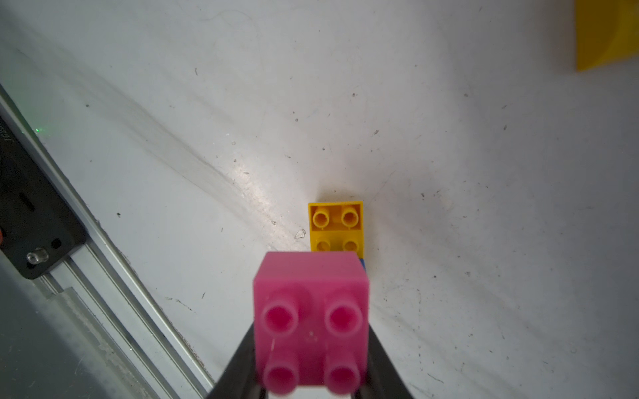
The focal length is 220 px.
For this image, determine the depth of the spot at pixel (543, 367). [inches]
About 5.9 in from the camera.
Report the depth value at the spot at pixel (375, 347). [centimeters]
The camera is 7.2 cm from the spot at pixel (375, 347).
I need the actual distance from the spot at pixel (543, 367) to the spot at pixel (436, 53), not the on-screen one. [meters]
Around 0.203 m.
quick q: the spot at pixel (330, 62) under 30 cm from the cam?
yes
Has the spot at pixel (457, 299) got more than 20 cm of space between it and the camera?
no
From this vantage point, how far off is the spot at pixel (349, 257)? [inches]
3.0 in.
